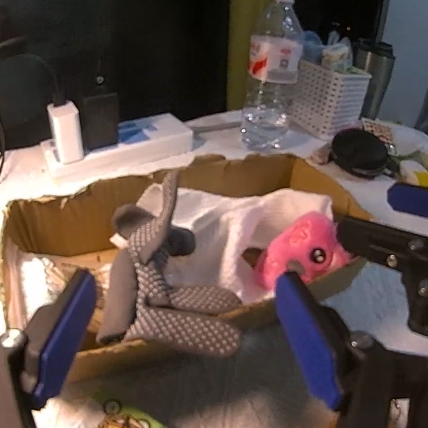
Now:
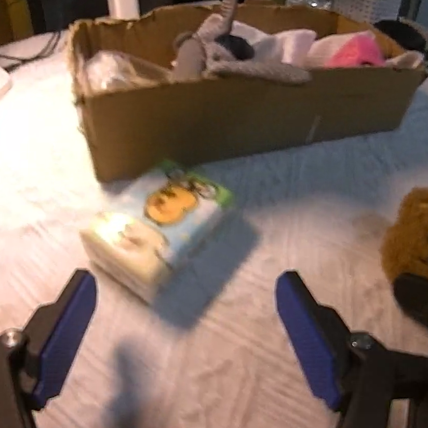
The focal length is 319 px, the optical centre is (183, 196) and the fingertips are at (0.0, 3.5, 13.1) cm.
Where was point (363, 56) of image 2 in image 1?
[314, 241]
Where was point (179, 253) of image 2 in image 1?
out of view
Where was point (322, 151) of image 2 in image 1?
[261, 340]
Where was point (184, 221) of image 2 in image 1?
out of view
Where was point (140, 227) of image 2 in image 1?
out of view
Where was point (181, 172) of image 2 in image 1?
[117, 405]
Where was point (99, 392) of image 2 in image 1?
out of view
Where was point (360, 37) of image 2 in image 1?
[314, 212]
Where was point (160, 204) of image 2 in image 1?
out of view
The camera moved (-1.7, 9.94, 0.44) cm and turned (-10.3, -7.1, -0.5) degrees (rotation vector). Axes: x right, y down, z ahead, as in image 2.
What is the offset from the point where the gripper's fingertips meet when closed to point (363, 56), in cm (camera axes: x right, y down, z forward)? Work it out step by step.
In image 1: (314, 241)
Lens distortion: too large to triangulate
Estimated depth ≈ 19.2 cm
Right of the camera ≈ 13.3 cm
Down from the camera ≈ -10.3 cm
From the fingertips = (right, down, depth) - fingertips = (13.3, -10.3, 19.2) - (0.0, 3.5, 13.1) = (13.3, -13.8, 6.1) cm
If I closed now, would that point be between the fingertips? no
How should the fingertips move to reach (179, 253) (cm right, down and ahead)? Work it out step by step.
In image 1: out of view, so can't triangulate
Estimated depth ≈ 13.4 cm
Right of the camera = (x - centre x) × depth / focal length = (179 - 183) × 13.4 / 319 = -0.2 cm
Down from the camera = (y - centre y) × depth / focal length = (253 - 196) × 13.4 / 319 = 2.4 cm
From the fingertips = (right, down, depth) - fingertips = (-0.2, 2.4, 13.4) - (0.0, 3.5, 13.1) = (-0.2, -1.1, 0.3) cm
If I closed now, would that point be between the fingertips? maybe
